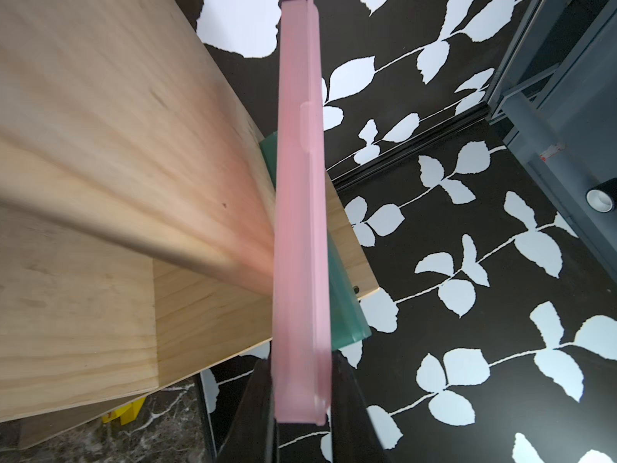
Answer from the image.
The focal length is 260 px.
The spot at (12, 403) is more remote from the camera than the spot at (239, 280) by 0.07 m.
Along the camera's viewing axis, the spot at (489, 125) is 0.68 m out.
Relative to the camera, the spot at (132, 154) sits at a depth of 0.07 m.
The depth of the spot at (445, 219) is 0.66 m.
